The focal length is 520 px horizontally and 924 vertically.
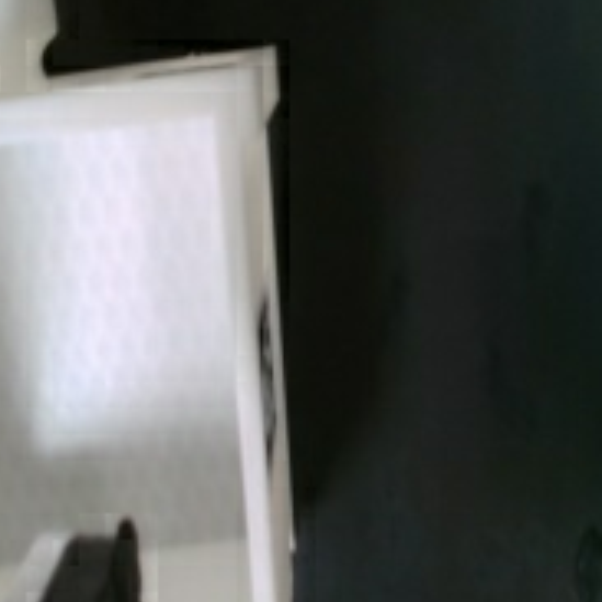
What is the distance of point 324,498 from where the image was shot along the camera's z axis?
15.7 cm

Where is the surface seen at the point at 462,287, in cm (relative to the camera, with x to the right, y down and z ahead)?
(4.5, -0.2, 14.5)

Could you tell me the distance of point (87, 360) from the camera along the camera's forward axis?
6.01 inches

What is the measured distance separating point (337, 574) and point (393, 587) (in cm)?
1.8

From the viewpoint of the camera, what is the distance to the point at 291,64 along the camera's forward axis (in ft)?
0.45

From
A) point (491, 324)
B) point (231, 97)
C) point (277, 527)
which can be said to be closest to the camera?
point (231, 97)

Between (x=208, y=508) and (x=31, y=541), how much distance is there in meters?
0.06

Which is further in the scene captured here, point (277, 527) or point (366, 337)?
point (366, 337)

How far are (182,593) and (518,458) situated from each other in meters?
0.10

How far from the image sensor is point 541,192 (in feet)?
0.46

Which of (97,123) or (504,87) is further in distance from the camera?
(504,87)

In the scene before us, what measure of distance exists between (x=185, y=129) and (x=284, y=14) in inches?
1.24

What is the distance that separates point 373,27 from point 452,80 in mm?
22

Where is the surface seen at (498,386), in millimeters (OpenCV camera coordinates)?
(57, 14, 149)

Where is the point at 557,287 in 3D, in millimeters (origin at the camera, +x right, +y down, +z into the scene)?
(72, -2, 144)

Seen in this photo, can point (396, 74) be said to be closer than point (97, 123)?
No

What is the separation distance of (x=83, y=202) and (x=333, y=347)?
0.07m

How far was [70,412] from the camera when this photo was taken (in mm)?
155

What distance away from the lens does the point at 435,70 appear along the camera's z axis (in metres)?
0.14

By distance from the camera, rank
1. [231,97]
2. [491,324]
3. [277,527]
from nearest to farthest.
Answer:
[231,97]
[277,527]
[491,324]

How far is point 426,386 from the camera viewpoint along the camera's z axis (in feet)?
0.49

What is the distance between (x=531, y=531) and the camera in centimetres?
15.6

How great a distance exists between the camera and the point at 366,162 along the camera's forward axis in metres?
0.14
